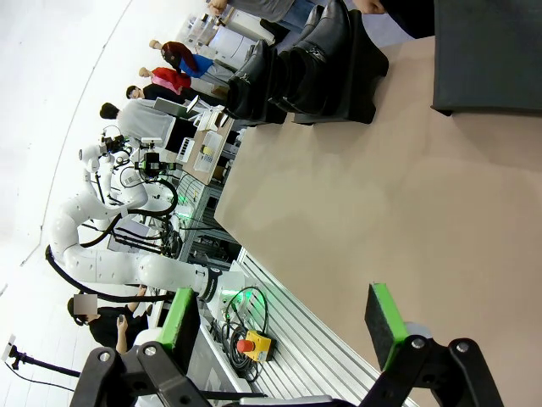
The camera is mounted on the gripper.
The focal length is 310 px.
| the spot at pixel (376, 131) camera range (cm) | 56 |
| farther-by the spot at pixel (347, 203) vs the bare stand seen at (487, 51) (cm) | 29 |
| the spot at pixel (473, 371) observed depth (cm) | 7 |
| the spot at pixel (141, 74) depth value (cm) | 315 |
